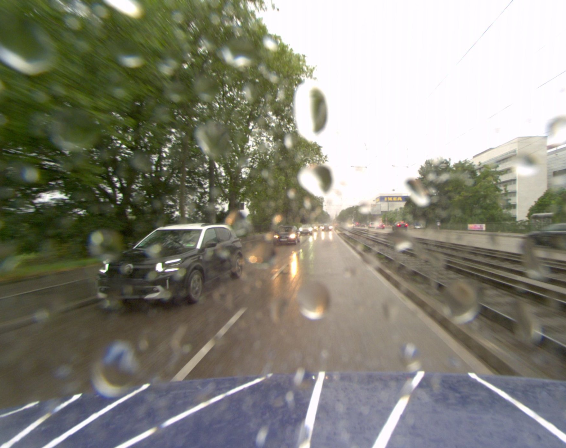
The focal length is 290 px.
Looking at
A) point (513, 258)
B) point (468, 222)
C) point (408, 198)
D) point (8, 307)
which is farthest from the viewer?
point (408, 198)

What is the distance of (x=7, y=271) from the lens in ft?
29.2

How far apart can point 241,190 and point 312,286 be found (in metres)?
25.5

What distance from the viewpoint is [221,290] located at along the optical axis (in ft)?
25.7

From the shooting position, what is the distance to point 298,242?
23.5 metres

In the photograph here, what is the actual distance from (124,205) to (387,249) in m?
20.2

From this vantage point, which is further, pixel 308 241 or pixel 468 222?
pixel 468 222

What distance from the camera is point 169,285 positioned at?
567 cm

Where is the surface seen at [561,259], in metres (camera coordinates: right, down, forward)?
(12.10, 1.53, 11.15)

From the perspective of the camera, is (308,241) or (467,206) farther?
(467,206)

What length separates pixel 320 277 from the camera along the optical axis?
9.14 metres

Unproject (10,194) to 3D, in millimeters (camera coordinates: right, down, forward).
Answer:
(-17346, -1883, 21717)

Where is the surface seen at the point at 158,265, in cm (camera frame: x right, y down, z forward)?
(-221, 75, 574)

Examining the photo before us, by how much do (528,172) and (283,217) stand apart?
6622 centimetres

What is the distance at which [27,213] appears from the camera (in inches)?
786

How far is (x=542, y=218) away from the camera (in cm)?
4722

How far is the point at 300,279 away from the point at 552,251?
14.8 metres

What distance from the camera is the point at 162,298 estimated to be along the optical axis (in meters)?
5.53

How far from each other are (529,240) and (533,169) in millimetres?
66915

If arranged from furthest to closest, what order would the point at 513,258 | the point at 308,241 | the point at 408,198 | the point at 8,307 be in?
the point at 408,198 → the point at 308,241 → the point at 513,258 → the point at 8,307

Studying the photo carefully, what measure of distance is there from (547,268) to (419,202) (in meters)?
57.2

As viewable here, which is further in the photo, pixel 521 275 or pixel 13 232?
pixel 13 232

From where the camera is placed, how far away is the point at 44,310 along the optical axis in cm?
640
